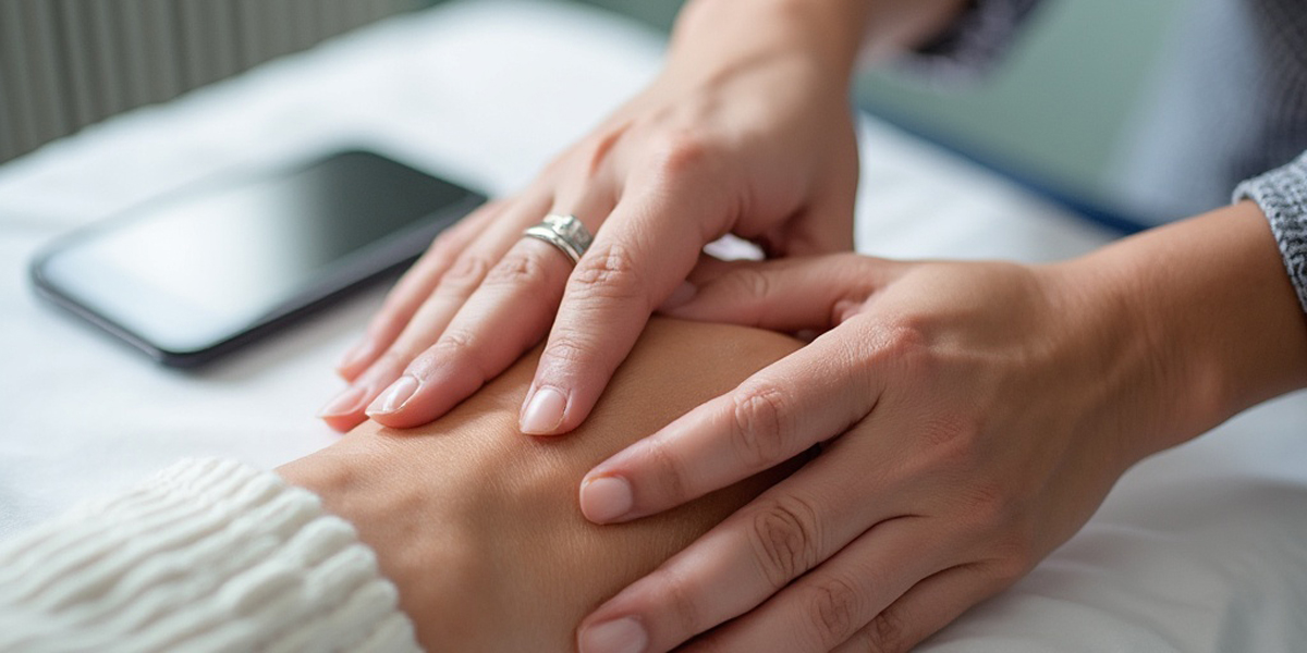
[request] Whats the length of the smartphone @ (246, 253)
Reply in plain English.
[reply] The length of the smartphone @ (246, 253) is about 14.0 cm.
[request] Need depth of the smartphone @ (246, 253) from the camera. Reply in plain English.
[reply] The smartphone @ (246, 253) lies at roughly 56.3 cm from the camera.
